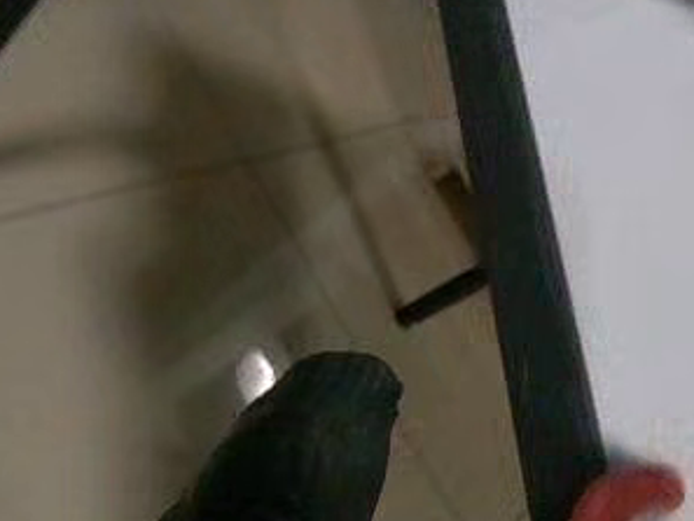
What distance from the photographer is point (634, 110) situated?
0.206 metres

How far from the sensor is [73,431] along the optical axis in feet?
3.055

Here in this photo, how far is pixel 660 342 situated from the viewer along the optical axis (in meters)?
0.169

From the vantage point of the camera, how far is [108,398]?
38.10 inches

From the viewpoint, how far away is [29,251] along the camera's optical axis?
3.245 ft

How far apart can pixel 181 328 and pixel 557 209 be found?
0.922m

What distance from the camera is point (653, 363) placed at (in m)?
0.164

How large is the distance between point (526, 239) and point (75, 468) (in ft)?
2.703

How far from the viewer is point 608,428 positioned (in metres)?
0.146

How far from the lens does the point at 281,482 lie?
0.075 metres

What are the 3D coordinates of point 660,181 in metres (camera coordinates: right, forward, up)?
(0.068, 0.199, 0.018)

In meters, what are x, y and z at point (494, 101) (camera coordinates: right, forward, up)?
(0.029, 0.183, 0.031)

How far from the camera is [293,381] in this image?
9.5 centimetres

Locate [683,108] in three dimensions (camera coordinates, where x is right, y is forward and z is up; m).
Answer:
(0.083, 0.225, 0.038)
